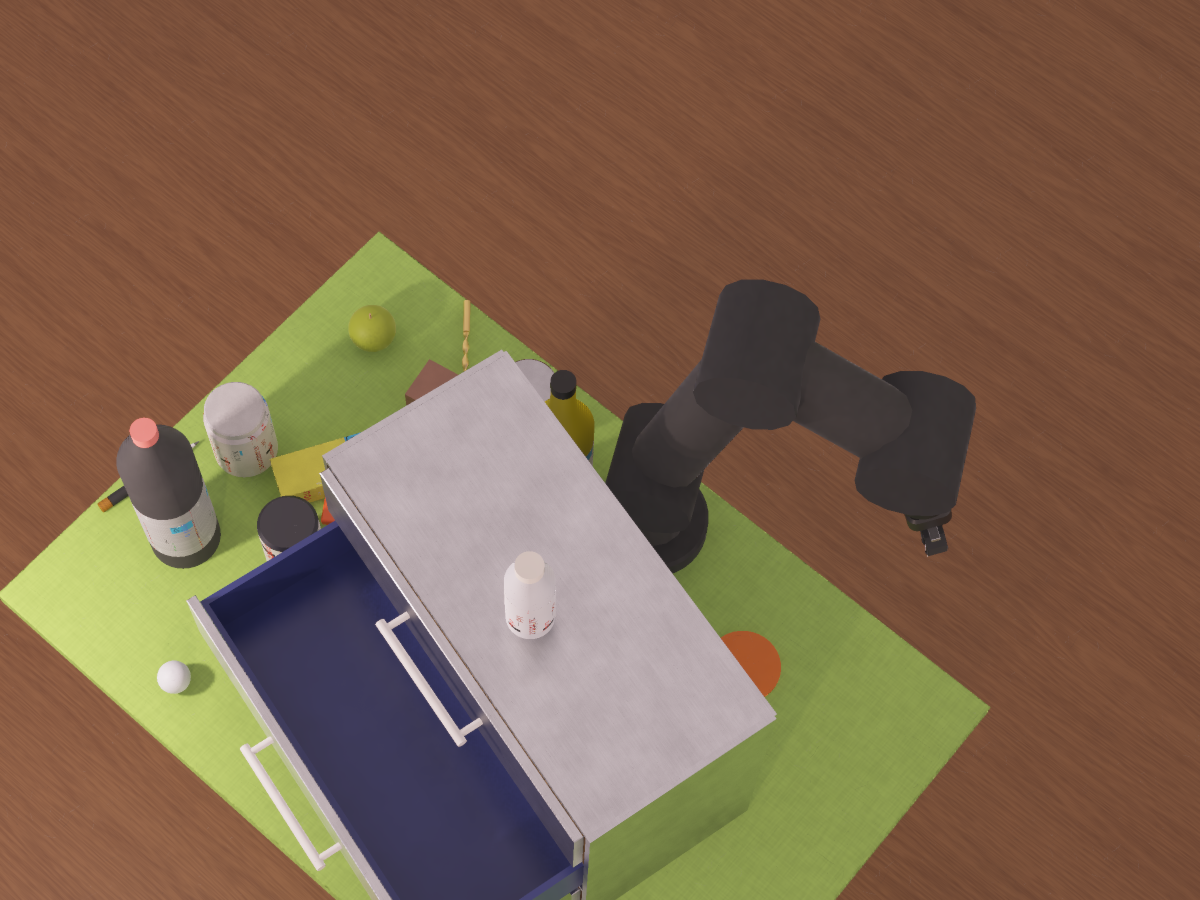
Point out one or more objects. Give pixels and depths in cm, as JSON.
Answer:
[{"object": "bottle", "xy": [168, 494], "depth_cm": 247.2}, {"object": "jar", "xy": [240, 429], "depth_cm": 261.8}]

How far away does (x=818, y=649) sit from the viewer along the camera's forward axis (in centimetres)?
264.6

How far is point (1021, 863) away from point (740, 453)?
0.836 m

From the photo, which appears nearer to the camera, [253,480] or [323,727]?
[323,727]

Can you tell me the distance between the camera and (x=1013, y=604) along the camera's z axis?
3.620m

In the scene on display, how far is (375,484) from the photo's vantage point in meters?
2.337

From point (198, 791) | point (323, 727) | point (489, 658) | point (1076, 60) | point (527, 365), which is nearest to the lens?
point (489, 658)

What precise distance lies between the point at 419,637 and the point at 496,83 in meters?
1.901

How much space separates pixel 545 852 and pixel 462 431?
48.0 cm

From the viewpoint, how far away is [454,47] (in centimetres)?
406.8

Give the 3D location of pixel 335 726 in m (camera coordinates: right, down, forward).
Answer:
(-0.303, 0.316, 2.459)

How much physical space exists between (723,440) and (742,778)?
0.376 meters

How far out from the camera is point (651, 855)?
2.425 m

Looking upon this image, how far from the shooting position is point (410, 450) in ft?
7.725

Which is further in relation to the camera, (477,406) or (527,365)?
(527,365)

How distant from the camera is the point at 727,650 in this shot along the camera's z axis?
226.6cm

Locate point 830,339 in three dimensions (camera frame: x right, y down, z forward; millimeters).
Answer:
(410, -197, 3824)

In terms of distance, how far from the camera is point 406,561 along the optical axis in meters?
2.300
